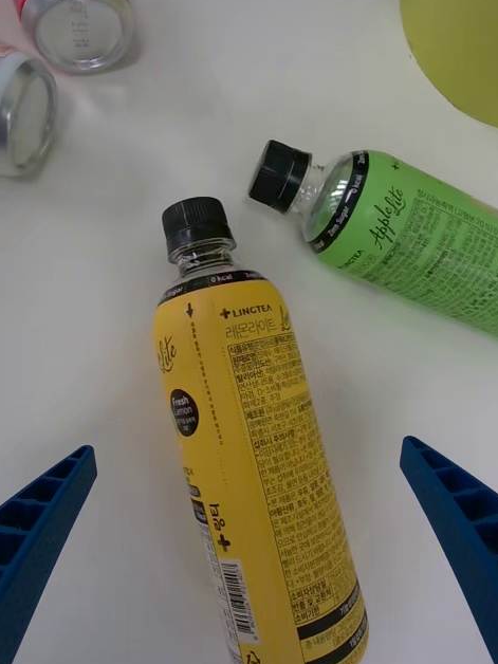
The yellow bottle located at (257, 448) has a depth from the camera of 160 mm.
Point (25, 432) has a depth from the camera of 197 mm.
Point (317, 132) has a depth from the camera of 259 mm.
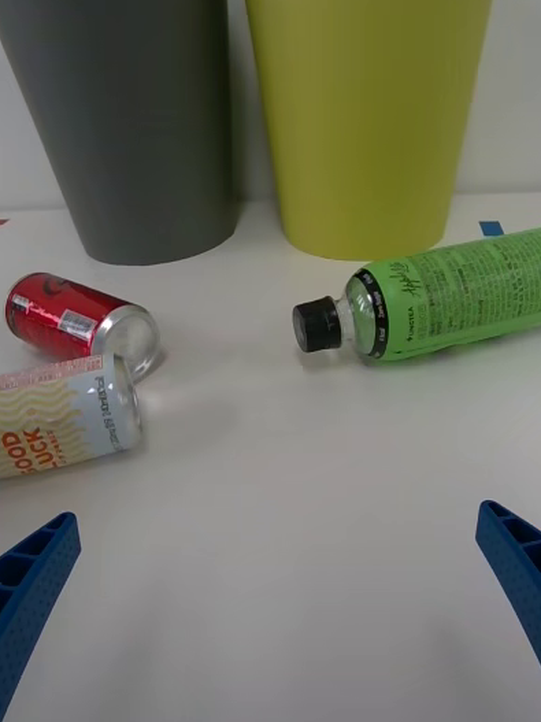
Point (273, 291) has a depth from the camera of 442 mm.
The matt white table located at (308, 587) has a depth from the camera of 221 mm.
The green bottle located at (471, 292) has a depth from the camera of 313 mm.
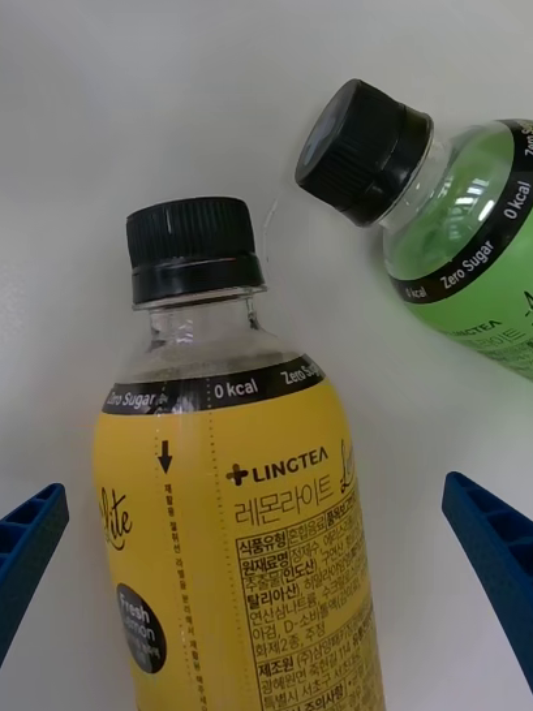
Point (382, 378) has a depth from the camera of 179 mm.
Point (64, 41) has a depth from the camera of 140 mm.
The yellow-label Lingtea bottle located at (240, 552) has a depth from the camera of 100 mm.
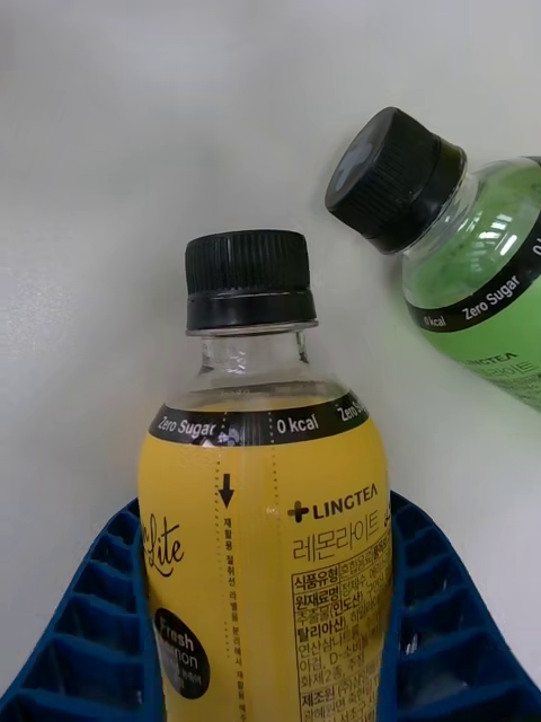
The yellow-label bottle located at (265, 542) has a depth from the camera of 96 mm.
The black cap located at (249, 276) has a depth from the camera of 109 mm.
Point (308, 178) has a depth from the camera of 147 mm.
